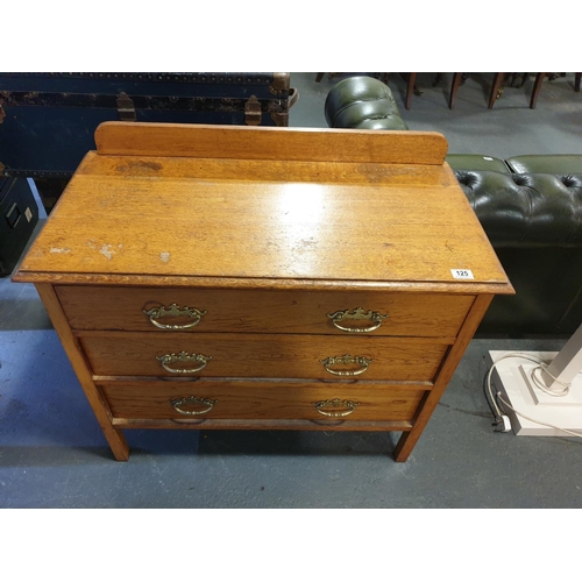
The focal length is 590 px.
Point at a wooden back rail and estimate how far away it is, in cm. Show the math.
Pixel: (270, 143)
Edge pixels: (96, 136), (445, 150)
Apparent span = sqrt((445 - 96)^2 + (150 - 136)^2) = 349 px
Real span ≈ 78.1 cm
Distance from the camera = focal length * real span / apparent span = 590 * 78.1 / 349 = 132.0 cm
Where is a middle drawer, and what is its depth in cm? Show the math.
Pixel: (264, 356)
Edge pixels: (86, 353), (442, 356)
Apparent span = sqrt((442 - 86)^2 + (356 - 353)^2) = 356 px
Real span ≈ 76.4 cm
Distance from the camera = focal length * real span / apparent span = 590 * 76.4 / 356 = 126.6 cm
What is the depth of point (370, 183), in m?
1.307
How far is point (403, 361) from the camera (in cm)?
128.6
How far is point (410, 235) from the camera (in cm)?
119.2
